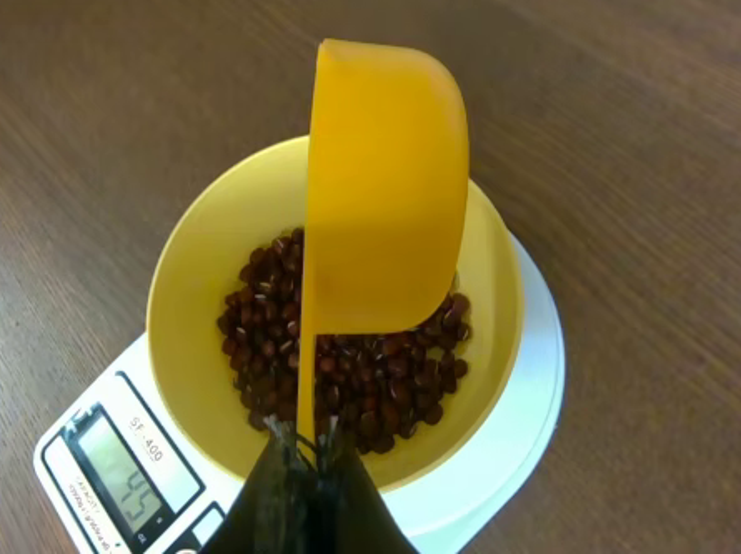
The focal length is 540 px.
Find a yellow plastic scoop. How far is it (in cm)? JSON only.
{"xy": [390, 137], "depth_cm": 10.4}
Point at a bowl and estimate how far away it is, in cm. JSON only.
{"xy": [248, 207], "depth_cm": 20.7}
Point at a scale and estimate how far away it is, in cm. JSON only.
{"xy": [142, 496], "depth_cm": 22.4}
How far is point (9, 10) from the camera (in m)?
0.40
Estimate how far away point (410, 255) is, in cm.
10.6
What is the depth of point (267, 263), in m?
0.22
